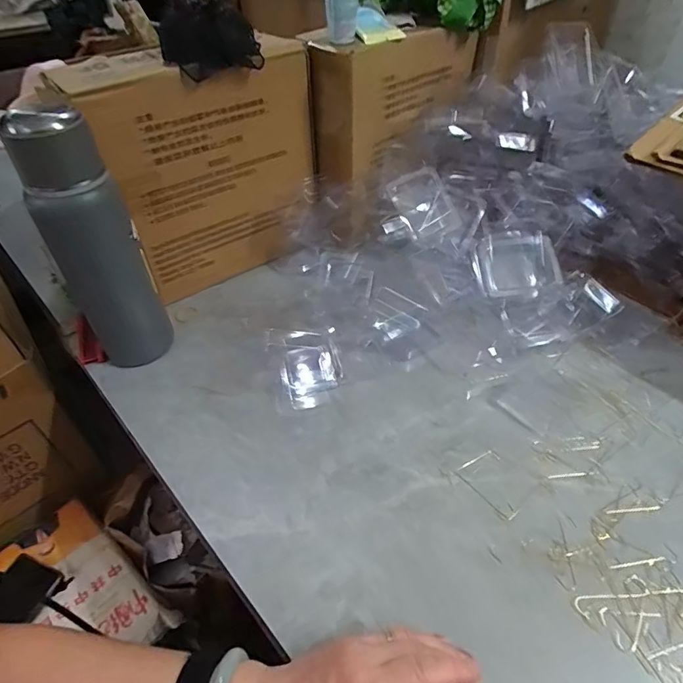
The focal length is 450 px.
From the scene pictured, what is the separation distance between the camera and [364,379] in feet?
1.739

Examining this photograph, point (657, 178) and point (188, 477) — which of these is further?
point (657, 178)

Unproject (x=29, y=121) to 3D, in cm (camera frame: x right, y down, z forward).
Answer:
(-25.7, -18.1, 36.8)

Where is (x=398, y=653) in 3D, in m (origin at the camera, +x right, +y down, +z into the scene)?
(0.037, 0.200, 0.287)

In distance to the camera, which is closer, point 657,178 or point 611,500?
point 611,500

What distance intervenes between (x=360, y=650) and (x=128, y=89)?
1.746ft

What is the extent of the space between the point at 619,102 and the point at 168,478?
2.332 ft

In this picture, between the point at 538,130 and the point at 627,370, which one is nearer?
the point at 627,370

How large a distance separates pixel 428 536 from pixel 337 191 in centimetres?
46.5

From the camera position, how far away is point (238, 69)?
50.9cm

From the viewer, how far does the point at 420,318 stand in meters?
0.586

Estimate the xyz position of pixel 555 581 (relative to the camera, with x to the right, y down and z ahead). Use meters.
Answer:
(0.175, 0.196, 0.365)

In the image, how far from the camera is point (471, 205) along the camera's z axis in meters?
0.622

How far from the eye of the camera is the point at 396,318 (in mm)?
579

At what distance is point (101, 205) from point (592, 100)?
1.993 ft

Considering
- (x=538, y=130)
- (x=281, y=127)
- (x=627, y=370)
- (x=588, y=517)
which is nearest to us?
(x=588, y=517)

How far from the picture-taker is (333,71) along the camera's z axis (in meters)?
0.571

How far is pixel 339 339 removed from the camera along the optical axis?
0.565m

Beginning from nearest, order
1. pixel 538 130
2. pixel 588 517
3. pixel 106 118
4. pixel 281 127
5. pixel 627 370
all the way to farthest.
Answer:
pixel 588 517 < pixel 106 118 < pixel 627 370 < pixel 281 127 < pixel 538 130

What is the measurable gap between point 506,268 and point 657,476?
0.293 metres

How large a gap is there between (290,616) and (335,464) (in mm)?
139

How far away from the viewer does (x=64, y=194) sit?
0.394m

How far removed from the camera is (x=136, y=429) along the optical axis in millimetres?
478
